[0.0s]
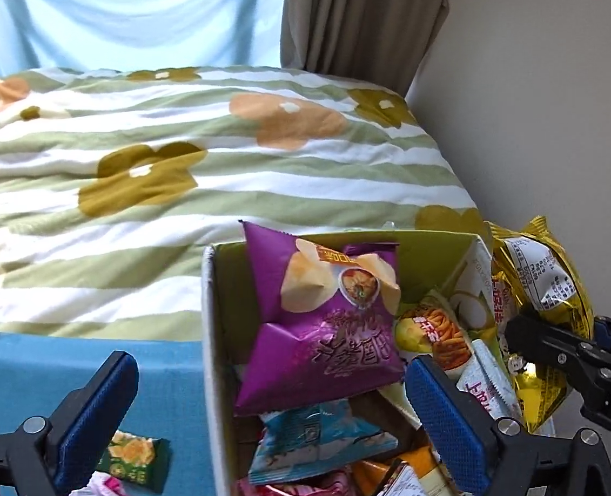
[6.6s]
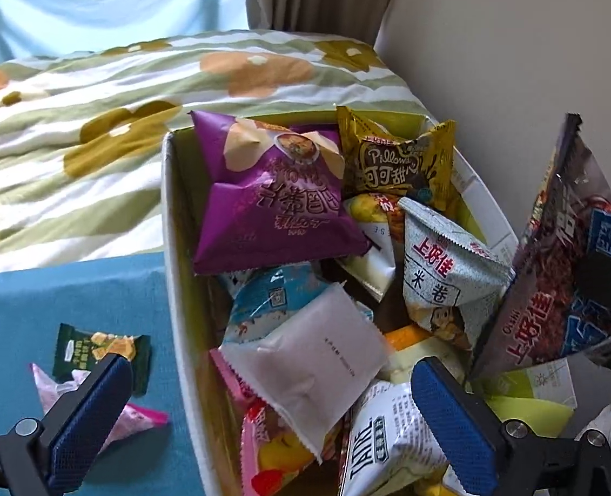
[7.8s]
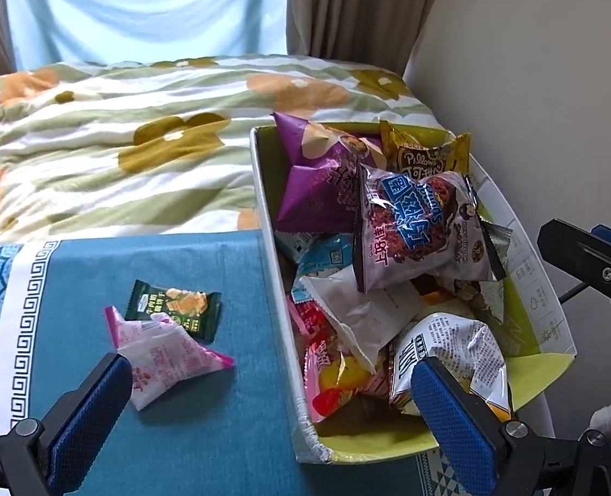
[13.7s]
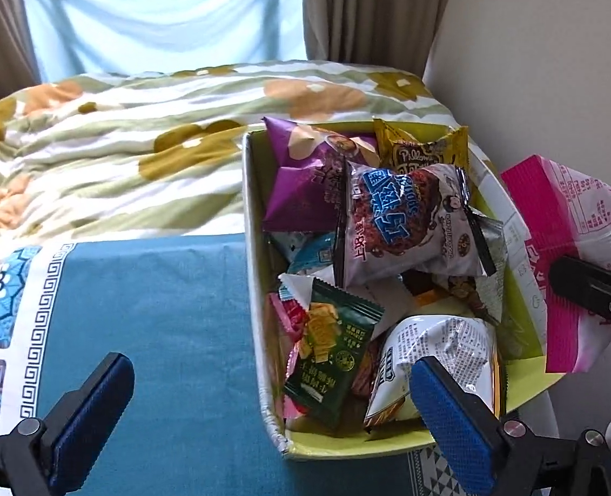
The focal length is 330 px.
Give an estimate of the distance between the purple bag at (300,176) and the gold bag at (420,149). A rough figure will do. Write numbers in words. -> fourteen centimetres
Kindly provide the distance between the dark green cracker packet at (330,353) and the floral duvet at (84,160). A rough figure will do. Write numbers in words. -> ninety centimetres
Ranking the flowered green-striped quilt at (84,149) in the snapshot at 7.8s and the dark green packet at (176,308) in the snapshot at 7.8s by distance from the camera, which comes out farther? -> the flowered green-striped quilt
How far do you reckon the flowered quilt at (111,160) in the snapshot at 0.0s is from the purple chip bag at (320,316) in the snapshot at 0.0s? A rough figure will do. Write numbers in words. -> sixty-six centimetres
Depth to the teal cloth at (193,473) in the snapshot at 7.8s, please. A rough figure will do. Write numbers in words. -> twenty-three centimetres
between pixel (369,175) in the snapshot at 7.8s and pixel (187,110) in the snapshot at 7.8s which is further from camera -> pixel (187,110) in the snapshot at 7.8s
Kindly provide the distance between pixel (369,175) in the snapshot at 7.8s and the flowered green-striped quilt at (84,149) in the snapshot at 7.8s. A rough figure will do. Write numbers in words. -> seventy-eight centimetres
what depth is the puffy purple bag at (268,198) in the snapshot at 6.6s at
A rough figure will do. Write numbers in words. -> twenty-one centimetres
